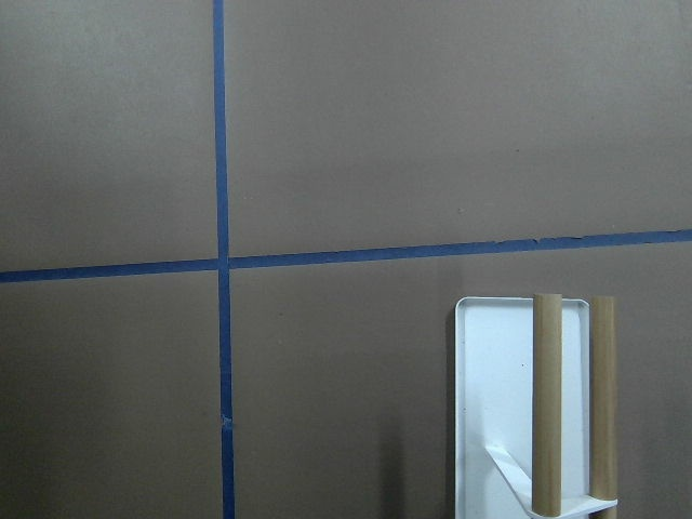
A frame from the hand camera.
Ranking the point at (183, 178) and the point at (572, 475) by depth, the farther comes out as the point at (183, 178).
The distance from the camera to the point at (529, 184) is 0.423 meters.
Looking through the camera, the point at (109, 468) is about 0.427 meters away.
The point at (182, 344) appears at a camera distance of 0.434 meters.
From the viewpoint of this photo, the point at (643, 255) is 0.407 meters away.
